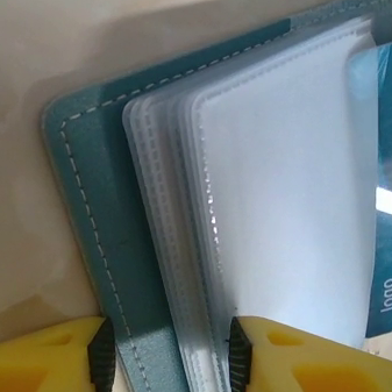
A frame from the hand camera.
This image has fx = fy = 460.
1. Please tell me the depth of the card holder at column 93, row 236 as seen from the camera.
8.4 centimeters
2. Distance of point column 277, row 151 from the lens?
8.9 centimeters
3. How far from the camera would you say point column 309, row 118 is?
9.2 centimeters
